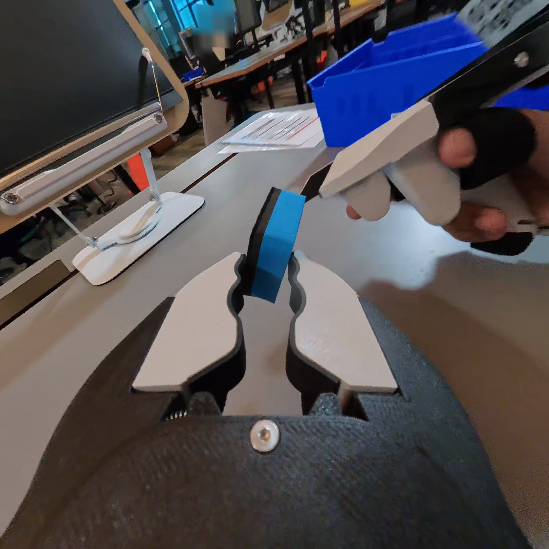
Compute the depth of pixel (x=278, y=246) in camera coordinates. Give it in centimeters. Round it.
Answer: 11 cm
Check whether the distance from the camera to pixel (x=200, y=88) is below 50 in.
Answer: no
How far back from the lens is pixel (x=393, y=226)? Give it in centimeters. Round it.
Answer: 25 cm
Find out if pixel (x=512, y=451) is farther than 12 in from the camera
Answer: no
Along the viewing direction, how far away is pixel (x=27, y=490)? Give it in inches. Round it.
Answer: 7 in
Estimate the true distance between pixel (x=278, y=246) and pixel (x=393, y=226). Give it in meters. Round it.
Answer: 0.19 m
